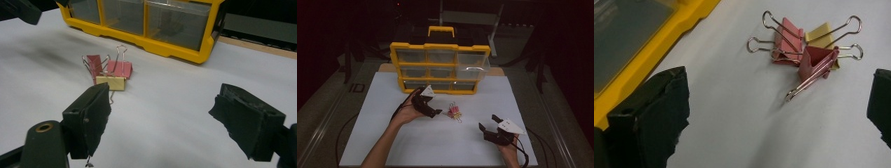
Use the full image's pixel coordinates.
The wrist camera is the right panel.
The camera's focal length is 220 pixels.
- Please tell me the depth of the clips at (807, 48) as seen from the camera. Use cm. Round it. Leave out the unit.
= 17
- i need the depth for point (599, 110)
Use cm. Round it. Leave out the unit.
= 18
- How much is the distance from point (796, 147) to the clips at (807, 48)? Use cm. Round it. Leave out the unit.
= 8
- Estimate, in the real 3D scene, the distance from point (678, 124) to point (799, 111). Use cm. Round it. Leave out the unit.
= 13
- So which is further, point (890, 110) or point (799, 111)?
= point (799, 111)
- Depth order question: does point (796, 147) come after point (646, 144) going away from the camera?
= Yes.
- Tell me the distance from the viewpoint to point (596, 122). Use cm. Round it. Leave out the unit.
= 18
